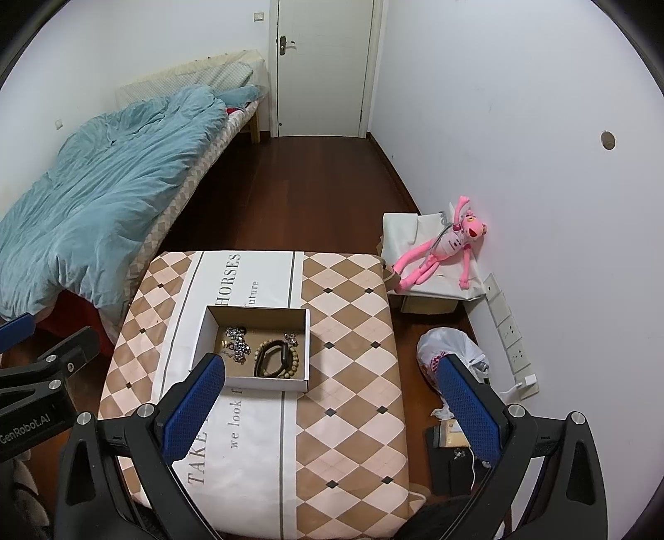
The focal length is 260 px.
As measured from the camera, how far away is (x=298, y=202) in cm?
147.3

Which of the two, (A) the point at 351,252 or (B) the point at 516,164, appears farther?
(A) the point at 351,252

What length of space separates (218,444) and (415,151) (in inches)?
61.99

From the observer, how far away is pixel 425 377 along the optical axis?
846 mm

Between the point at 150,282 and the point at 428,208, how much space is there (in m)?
1.26

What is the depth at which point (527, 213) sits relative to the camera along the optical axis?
22.33 inches

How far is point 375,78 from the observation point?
174.3cm

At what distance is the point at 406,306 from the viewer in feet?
2.99

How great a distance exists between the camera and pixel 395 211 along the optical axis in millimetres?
1482

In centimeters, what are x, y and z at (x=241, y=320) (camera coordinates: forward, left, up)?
(43.2, 15.7, -6.6)

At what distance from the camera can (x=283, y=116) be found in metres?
2.01

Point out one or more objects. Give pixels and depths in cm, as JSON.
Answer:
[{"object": "plastic bag", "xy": [446, 339], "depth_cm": 82.4}, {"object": "checked cloth", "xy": [353, 374], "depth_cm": 41.5}, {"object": "shallow cardboard box", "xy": [203, 337], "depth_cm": 38.1}, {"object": "pink plush toy", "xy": [444, 245], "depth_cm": 88.3}]

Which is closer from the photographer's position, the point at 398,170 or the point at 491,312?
the point at 491,312

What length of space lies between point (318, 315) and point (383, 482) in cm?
32.5

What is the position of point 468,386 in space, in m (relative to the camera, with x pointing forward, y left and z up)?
(0.081, -0.053, -0.039)

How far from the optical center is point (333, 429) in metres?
0.35

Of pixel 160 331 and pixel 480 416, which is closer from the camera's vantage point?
pixel 480 416

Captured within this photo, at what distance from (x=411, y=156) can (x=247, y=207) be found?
1.03m
